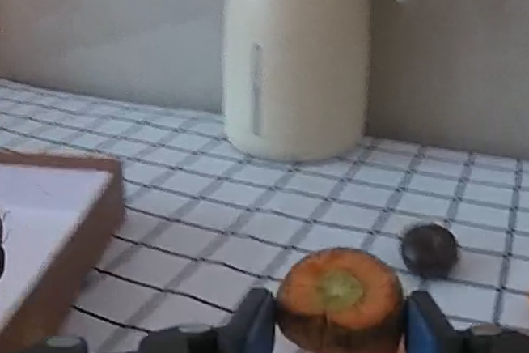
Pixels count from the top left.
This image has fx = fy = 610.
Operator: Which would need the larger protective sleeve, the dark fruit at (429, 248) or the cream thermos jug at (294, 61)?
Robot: The cream thermos jug.
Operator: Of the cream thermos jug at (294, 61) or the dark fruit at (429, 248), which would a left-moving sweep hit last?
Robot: The cream thermos jug.
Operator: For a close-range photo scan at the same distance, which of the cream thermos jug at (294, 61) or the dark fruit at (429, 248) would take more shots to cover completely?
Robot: The cream thermos jug.
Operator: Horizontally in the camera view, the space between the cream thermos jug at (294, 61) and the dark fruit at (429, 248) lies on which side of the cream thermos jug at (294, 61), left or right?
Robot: Right.
